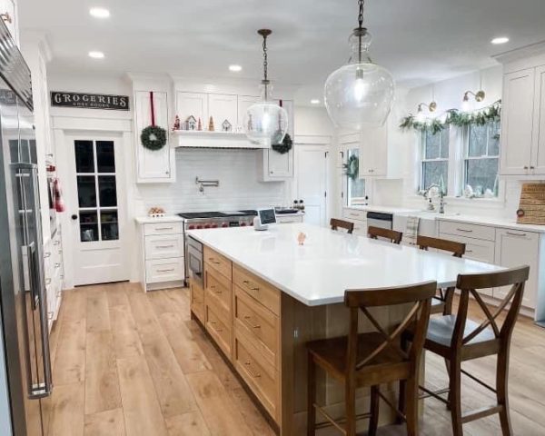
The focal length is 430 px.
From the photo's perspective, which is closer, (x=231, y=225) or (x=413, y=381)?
(x=413, y=381)

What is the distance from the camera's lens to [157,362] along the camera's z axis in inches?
132

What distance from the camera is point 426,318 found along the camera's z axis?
6.17 feet

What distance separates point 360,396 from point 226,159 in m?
4.42

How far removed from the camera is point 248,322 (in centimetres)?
269

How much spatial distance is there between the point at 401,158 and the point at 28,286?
5.70 m

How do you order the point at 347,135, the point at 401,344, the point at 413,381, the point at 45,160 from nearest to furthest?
the point at 413,381
the point at 401,344
the point at 45,160
the point at 347,135

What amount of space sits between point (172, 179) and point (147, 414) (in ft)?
11.7

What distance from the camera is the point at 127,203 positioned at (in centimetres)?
573

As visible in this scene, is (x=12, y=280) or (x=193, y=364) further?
(x=193, y=364)

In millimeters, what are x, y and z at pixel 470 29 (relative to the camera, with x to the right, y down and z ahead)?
(1759, -1678, 3836)

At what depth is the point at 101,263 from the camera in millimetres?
5727

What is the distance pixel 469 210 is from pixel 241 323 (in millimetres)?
3908

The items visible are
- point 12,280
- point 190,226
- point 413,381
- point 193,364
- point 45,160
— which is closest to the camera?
point 12,280

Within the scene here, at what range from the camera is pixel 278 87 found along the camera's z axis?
6.04m

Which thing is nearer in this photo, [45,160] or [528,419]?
[528,419]

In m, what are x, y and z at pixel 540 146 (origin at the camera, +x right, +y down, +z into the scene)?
(2.65, -0.71, 4.27)

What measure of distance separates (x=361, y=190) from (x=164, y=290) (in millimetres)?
3980

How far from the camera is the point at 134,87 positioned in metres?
5.43

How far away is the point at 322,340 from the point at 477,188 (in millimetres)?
4168

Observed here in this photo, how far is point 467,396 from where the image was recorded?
2.79 metres

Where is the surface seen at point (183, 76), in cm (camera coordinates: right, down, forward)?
(-114, -179, 547)

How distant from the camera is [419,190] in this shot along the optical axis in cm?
639
